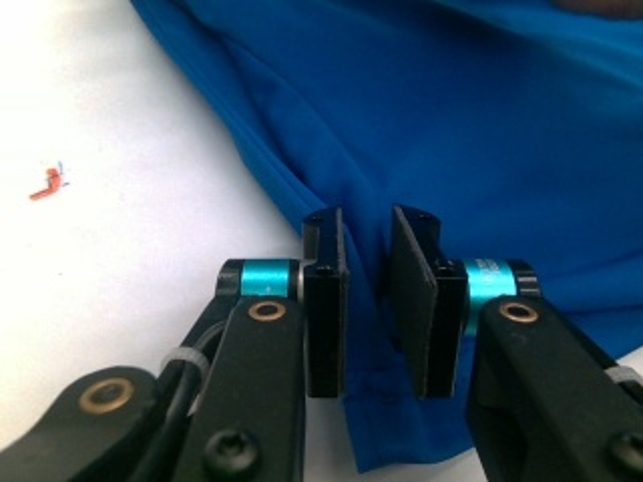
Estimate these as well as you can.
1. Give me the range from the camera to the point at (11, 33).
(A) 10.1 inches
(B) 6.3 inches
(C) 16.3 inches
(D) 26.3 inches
(B) 6.3 inches
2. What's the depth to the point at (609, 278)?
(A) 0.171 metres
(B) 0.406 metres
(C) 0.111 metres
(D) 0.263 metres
(C) 0.111 metres
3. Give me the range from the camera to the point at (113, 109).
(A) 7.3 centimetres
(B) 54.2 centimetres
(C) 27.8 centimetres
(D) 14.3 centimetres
(D) 14.3 centimetres
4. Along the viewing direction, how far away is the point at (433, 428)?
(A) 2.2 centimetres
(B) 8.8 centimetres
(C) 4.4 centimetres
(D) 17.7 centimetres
(B) 8.8 centimetres
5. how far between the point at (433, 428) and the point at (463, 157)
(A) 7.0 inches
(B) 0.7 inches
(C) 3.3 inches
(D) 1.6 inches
(C) 3.3 inches
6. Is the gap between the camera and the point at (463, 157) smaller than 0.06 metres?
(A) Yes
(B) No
(B) No
